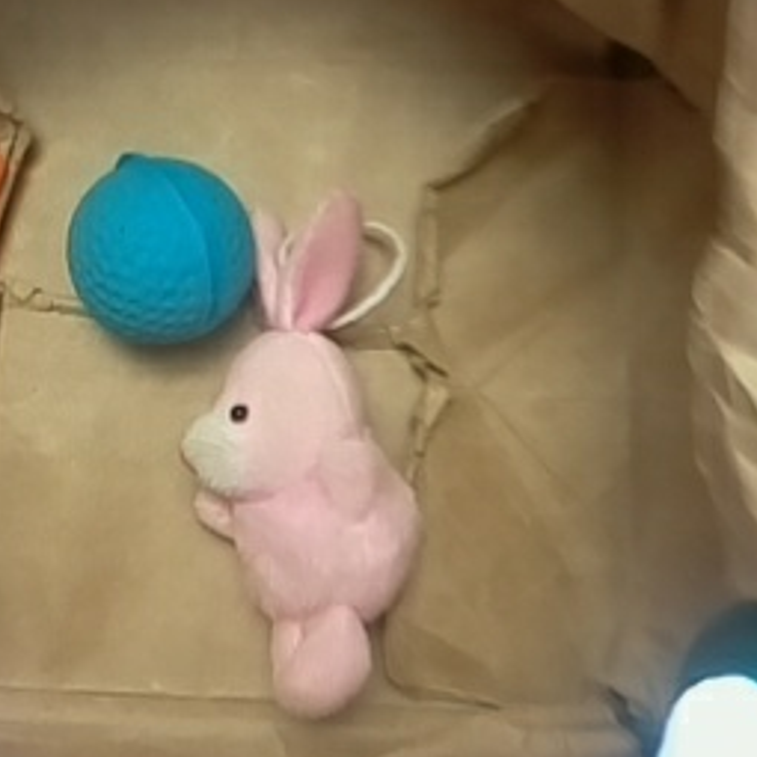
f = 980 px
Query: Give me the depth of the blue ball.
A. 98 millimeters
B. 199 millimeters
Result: B
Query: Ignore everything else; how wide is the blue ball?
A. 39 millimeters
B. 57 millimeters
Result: A
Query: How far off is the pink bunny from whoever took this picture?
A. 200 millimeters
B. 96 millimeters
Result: A
